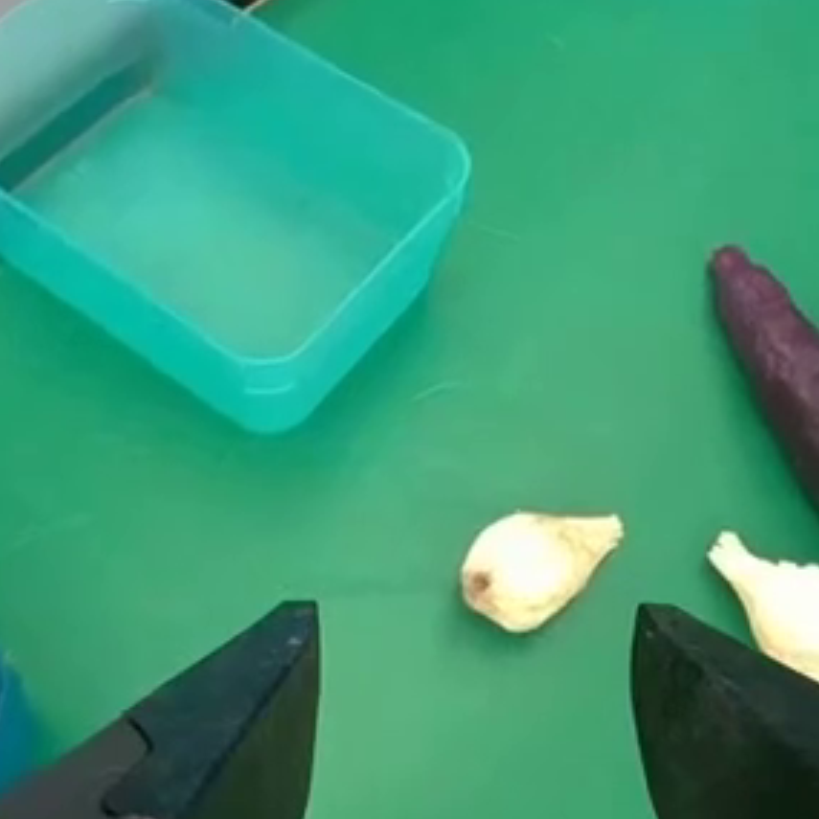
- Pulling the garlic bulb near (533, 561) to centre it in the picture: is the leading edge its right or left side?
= left
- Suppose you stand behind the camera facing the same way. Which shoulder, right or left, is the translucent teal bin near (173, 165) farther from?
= right
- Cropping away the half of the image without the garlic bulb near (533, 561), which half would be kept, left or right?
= right
